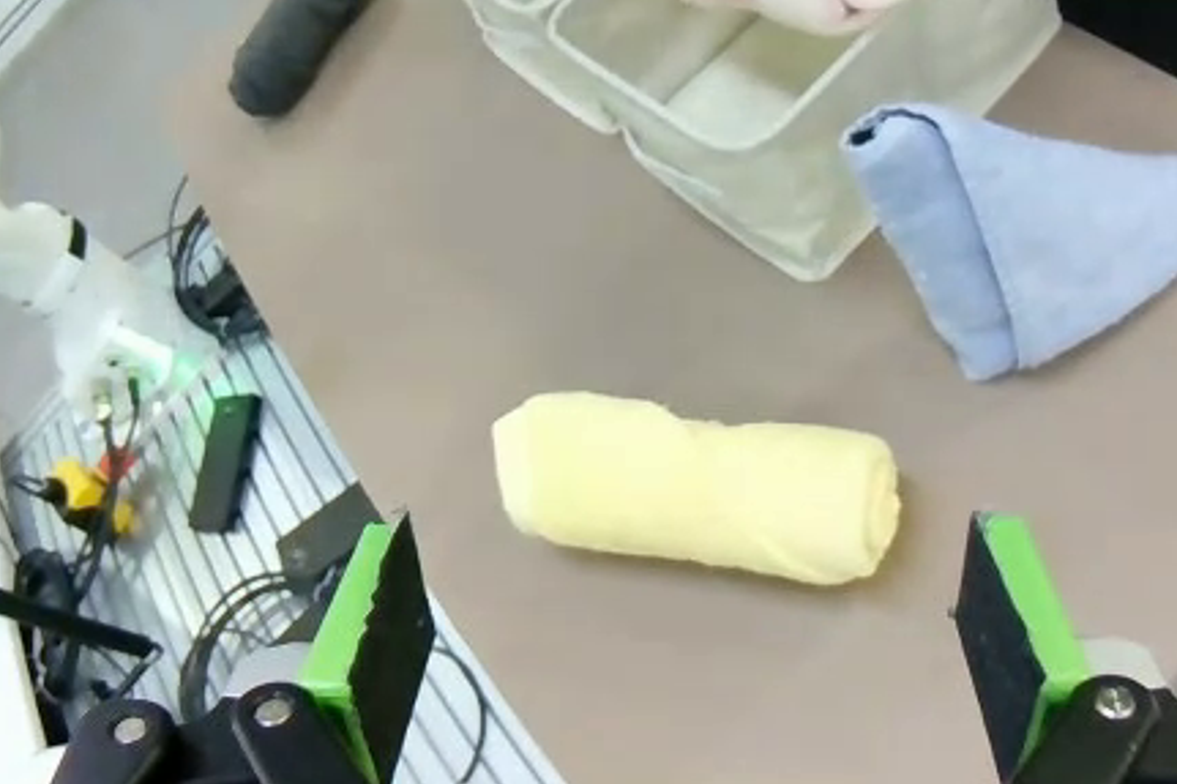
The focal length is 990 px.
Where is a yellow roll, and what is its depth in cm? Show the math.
Pixel: (695, 487)
Edge pixels: (684, 562), (704, 421)
Size in the image = √((704 - 684)² + (562 - 421)²) = 142 px
Actual size ≈ 7.9 cm
Distance from the camera = focal length × actual size / size in the image = 990 × 7.9 / 142 = 55.1 cm
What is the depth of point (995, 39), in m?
0.619
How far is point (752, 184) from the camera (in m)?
0.568
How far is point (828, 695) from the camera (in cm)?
50.3
